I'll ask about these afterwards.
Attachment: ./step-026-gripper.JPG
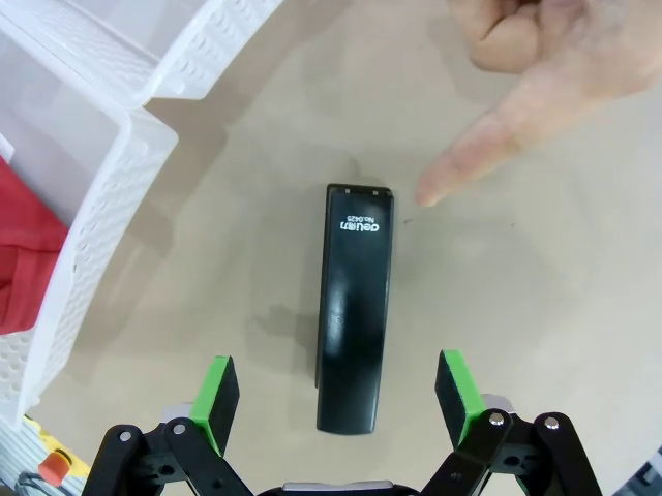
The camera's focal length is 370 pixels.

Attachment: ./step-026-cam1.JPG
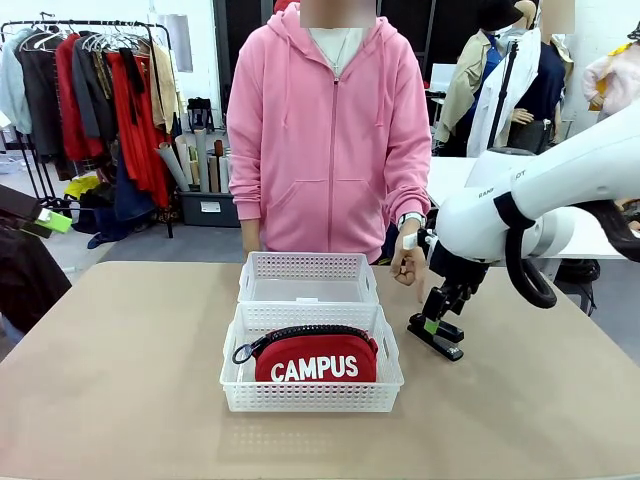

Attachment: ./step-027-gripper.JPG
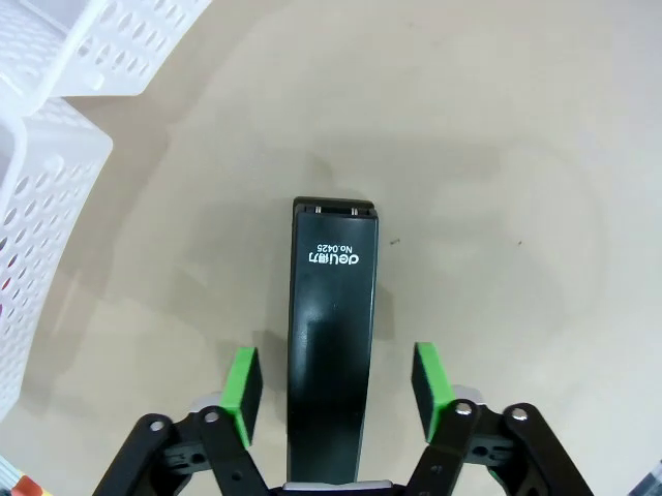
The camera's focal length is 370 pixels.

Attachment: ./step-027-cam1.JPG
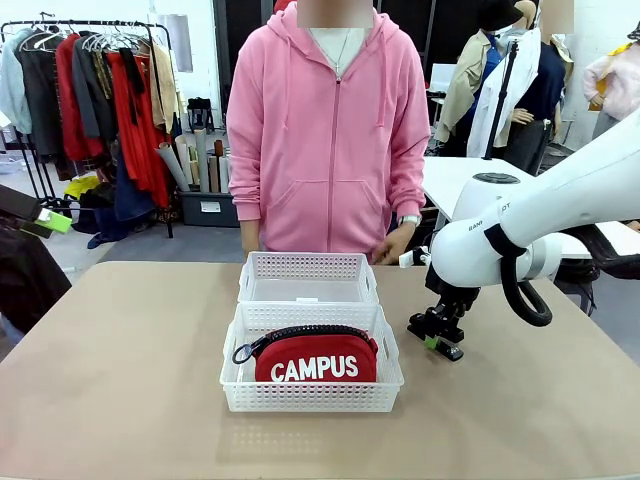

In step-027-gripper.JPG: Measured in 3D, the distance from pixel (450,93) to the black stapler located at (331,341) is 4.3 inches.
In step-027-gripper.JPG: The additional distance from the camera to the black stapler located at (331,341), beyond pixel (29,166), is 1.6 inches.
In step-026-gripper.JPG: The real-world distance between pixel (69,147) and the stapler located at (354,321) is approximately 7.7 inches.
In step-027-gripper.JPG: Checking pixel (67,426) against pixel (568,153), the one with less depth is pixel (568,153).
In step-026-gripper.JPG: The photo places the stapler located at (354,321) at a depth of 6.2 inches.
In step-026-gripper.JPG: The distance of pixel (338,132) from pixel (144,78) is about 3.9 inches.
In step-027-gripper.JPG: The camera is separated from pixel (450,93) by 5.6 inches.
